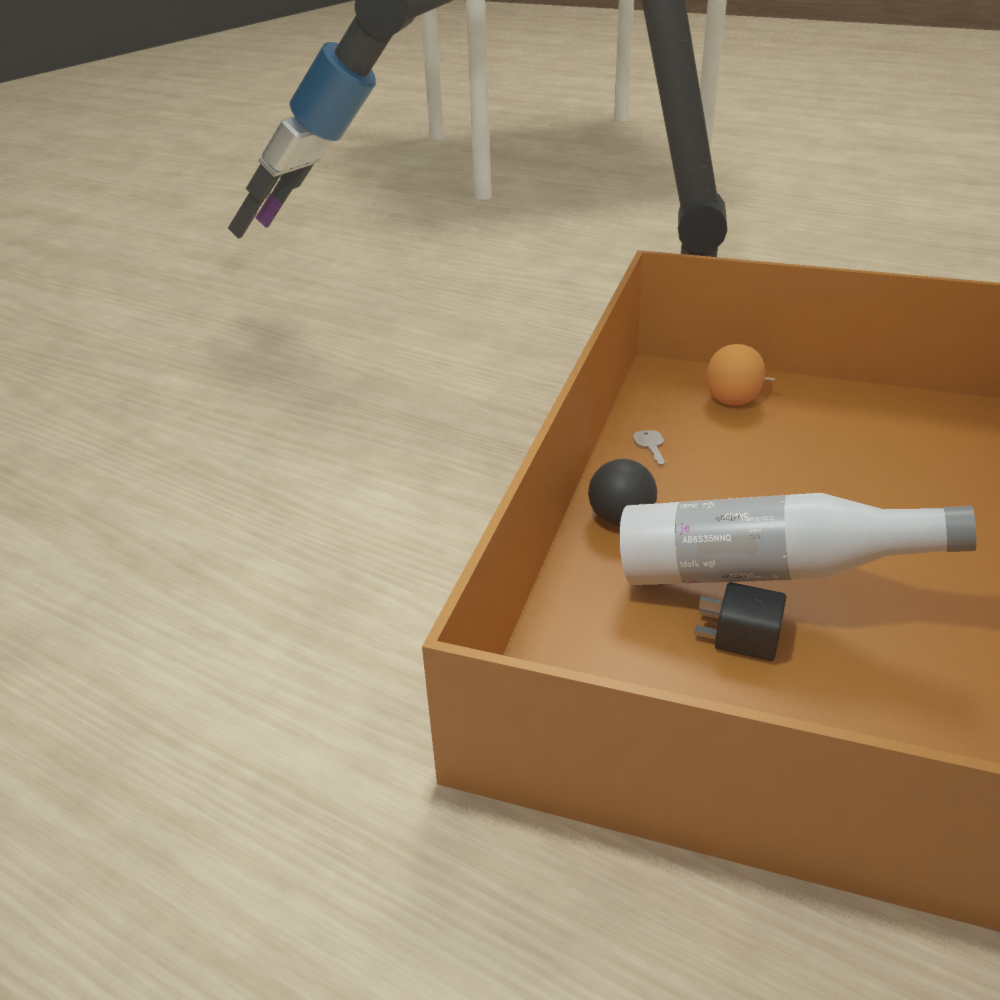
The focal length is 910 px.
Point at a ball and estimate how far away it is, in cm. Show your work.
Pixel: (620, 489)
Endpoints: (592, 508), (648, 471)
Span in the image = √((648 − 592)² + (508 − 471)²) = 67 px
Real span ≈ 5.5 cm
Depth = focal length × real span ÷ span in the image = 910 × 5.5 ÷ 67 = 74.7 cm
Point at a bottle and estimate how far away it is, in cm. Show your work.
Pixel: (778, 538)
Endpoints: (620, 545), (975, 528)
Span in the image = √((975 − 620)² + (545 − 528)²) = 355 px
Real span ≈ 23.1 cm
Depth = focal length × real span ÷ span in the image = 910 × 23.1 ÷ 355 = 59.2 cm
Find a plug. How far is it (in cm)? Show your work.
Pixel: (745, 620)
Endpoints: (732, 652), (746, 585)
Span in the image = √((746 − 732)² + (652 − 585)²) = 68 px
Real span ≈ 4.8 cm
Depth = focal length × real span ÷ span in the image = 910 × 4.8 ÷ 68 = 64.2 cm
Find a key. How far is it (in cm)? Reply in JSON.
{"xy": [650, 443], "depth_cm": 86.3}
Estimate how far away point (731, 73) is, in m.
2.165
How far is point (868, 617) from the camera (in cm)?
67.1
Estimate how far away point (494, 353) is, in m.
1.035
